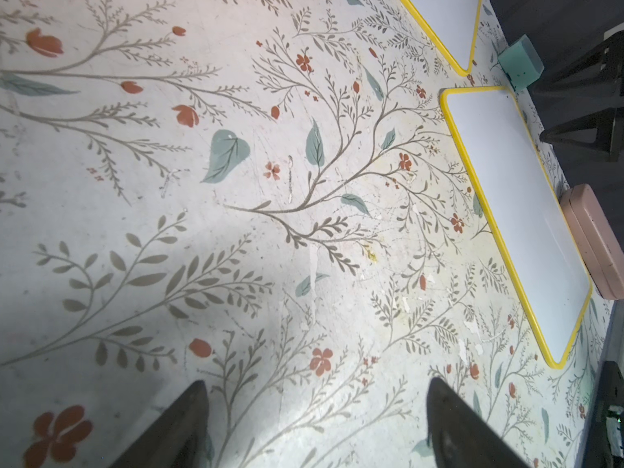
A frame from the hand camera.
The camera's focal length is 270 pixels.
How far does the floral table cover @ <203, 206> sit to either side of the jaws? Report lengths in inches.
left by 2.1 inches
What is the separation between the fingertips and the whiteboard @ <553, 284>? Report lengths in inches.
14.7 inches
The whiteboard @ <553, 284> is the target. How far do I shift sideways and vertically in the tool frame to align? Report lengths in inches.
right by 11.3 inches, then down by 4.3 inches
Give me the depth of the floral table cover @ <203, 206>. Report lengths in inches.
5.2 inches
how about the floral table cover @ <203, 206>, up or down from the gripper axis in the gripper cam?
up
